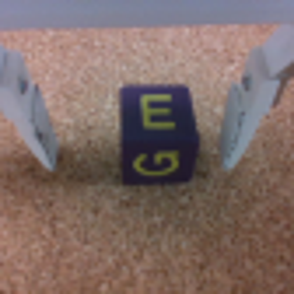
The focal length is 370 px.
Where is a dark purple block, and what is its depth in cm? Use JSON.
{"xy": [159, 138], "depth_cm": 15.4}
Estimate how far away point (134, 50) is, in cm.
23.5
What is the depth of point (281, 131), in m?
0.199
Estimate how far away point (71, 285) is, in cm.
14.6
